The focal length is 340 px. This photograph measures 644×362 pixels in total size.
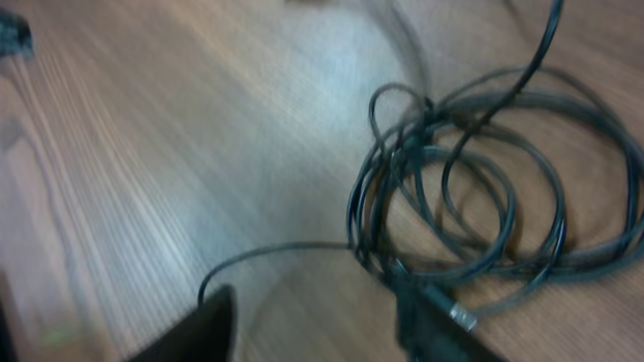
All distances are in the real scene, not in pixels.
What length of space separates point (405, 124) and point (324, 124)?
0.059 metres

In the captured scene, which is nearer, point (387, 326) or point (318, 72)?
point (387, 326)

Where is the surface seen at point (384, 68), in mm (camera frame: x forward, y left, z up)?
(236, -44, 79)

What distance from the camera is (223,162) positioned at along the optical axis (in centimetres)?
27.5

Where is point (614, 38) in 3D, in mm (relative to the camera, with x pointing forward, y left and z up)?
(185, -164, 80)

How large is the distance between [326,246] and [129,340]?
0.192m

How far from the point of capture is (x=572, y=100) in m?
0.187

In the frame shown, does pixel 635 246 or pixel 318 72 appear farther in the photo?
pixel 318 72

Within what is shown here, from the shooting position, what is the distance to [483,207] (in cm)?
19.5

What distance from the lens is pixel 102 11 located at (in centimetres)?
38.9

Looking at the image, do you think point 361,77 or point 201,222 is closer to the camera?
point 361,77

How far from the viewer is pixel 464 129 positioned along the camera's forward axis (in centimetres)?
20.7

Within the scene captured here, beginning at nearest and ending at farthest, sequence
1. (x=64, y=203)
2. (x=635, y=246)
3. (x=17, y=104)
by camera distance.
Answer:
(x=635, y=246) < (x=64, y=203) < (x=17, y=104)

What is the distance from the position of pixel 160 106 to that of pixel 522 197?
0.307 metres

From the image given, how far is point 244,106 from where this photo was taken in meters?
0.278

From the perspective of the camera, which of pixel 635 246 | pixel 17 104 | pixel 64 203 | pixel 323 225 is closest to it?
pixel 635 246

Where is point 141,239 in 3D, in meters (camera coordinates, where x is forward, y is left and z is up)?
(0.294, 0.159, -0.052)

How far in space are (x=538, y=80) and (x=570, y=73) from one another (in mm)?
16

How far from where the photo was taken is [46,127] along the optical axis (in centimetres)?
38.7

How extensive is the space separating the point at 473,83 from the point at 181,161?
0.782 ft

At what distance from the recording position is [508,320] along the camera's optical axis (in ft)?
0.589

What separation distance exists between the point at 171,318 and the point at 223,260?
0.067 m

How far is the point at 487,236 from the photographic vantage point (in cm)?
19.1
